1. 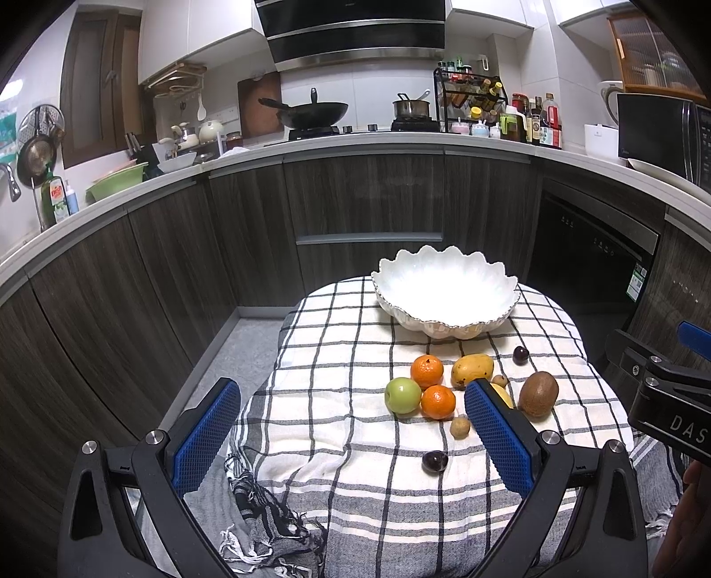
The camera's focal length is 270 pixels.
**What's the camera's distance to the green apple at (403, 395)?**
0.32 m.

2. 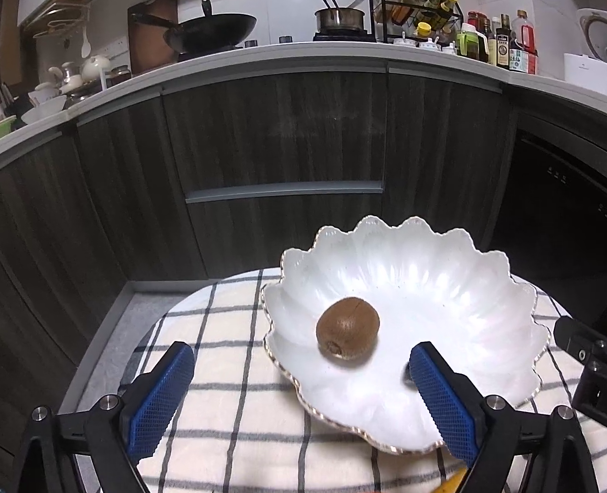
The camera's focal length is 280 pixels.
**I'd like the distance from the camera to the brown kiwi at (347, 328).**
0.24 m.

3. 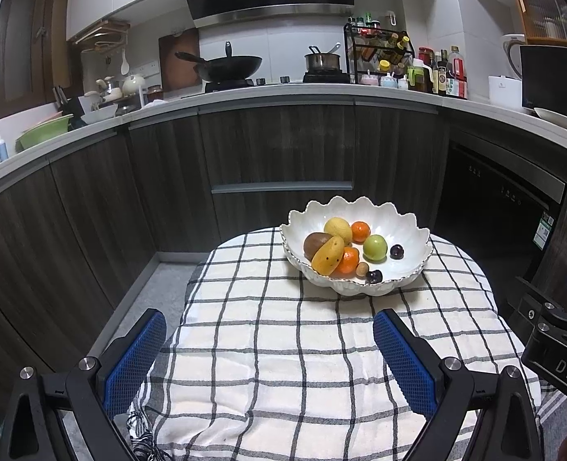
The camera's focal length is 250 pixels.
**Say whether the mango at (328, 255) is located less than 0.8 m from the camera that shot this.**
Yes.

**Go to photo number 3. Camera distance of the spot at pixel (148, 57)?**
1.15 m.

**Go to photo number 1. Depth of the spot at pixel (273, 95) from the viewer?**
1.18 m.

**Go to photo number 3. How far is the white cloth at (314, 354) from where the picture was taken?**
0.31 m.

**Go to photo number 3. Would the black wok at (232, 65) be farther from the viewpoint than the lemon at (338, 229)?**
Yes.

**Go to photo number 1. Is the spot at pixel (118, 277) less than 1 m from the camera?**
Yes.

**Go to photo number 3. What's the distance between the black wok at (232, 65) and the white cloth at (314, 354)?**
1.11 m.

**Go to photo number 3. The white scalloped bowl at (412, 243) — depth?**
0.46 m.

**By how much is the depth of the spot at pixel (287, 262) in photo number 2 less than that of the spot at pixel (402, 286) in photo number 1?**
0.27 m.

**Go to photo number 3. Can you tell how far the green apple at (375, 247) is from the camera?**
0.45 m.

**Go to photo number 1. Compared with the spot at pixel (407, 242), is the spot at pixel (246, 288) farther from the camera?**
Yes.

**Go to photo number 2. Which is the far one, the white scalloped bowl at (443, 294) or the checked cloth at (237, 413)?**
The white scalloped bowl.

